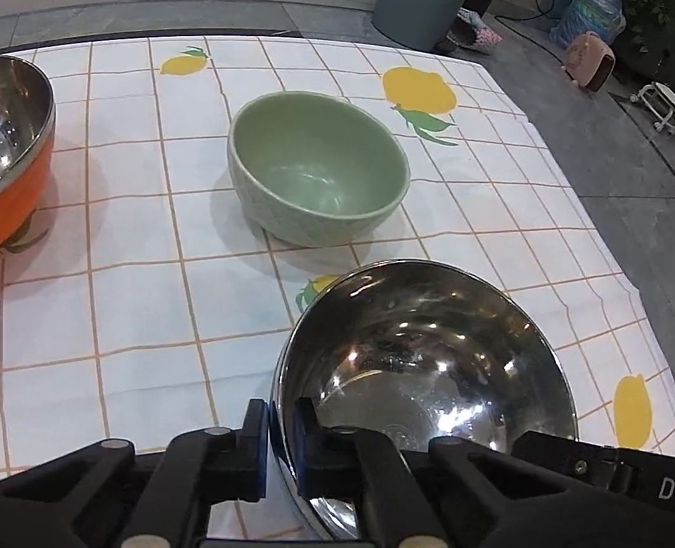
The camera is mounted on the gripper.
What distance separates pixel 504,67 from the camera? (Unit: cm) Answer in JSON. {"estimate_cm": 156.4}
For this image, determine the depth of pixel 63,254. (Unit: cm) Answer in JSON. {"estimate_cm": 22.2}
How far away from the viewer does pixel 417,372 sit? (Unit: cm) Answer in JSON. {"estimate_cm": 21.1}
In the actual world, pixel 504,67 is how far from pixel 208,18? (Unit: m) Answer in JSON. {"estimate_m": 1.058}
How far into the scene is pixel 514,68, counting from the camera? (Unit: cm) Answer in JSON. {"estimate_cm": 160.1}
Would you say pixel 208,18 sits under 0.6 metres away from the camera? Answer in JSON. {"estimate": false}
